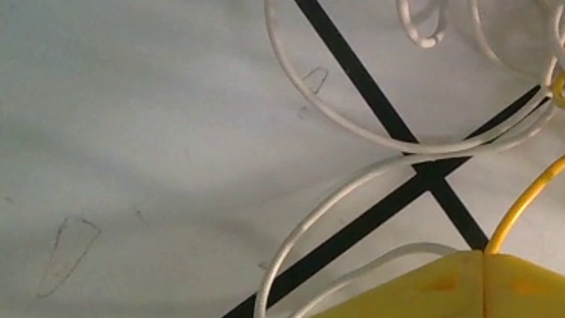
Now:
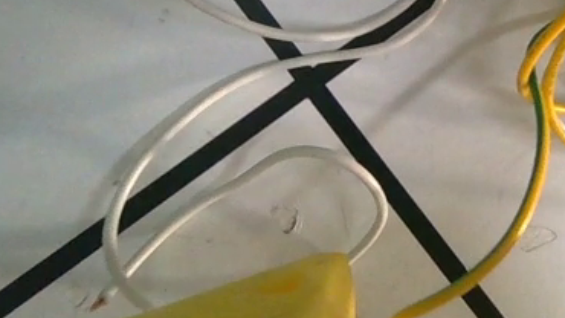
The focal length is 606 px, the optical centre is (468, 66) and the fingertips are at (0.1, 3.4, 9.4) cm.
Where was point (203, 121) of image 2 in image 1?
[337, 211]
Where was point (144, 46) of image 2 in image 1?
[287, 148]
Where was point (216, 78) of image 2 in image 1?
[347, 173]
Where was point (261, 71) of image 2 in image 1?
[387, 166]
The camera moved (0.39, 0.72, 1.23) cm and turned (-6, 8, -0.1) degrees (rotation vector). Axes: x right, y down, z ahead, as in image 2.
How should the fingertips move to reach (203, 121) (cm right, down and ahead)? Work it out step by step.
Same point in image 1: (337, 211)
Lens distortion: small
Corrected for the turn = (337, 211) rotated by (6, -8, 0.1) degrees = (248, 149)
Parallax in x = 248 - 203 = 45 px
Pixels from centre = 248 - 468 = -220 px
Depth = (focal length * move right - pixels from centre * move ahead) / parallax = (606 * 0.39 - (-220) * 1.23) / 45 = (236.34 - (-270.6)) / 45 = 506.94 / 45 = 11.3 cm
Right of the camera = (x - centre x) * depth / focal length = (203 - 468) * 11.3 / 606 = -4.9 cm
Down from the camera = (y - centre y) * depth / focal length = (121 - 66) * 11.3 / 606 = 1.0 cm
Offset = (right, down, depth) - fingertips = (-4.9, 1.0, 11.3) - (0.1, 3.4, 9.4) = (-5.0, -2.4, 1.9) cm
Between the fingers? no
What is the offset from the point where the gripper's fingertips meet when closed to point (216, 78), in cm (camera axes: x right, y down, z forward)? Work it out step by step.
Same point in image 1: (347, 173)
Lens distortion: small
Corrected for the turn = (347, 173) rotated by (6, -8, 0.1) degrees = (258, 111)
Parallax in x = 258 - 216 = 42 px
Pixels from centre = 258 - 468 = -210 px
Depth = (focal length * move right - pixels from centre * move ahead) / parallax = (606 * 0.39 - (-210) * 1.23) / 42 = (236.34 - (-258.3)) / 42 = 494.64 / 42 = 11.8 cm
Right of the camera = (x - centre x) * depth / focal length = (216 - 468) * 11.8 / 606 = -4.9 cm
Down from the camera = (y - centre y) * depth / focal length = (78 - 66) * 11.8 / 606 = 0.2 cm
Offset = (right, down, depth) - fingertips = (-4.9, 0.2, 11.8) - (0.1, 3.4, 9.4) = (-5.0, -3.2, 2.4) cm
Between the fingers? no
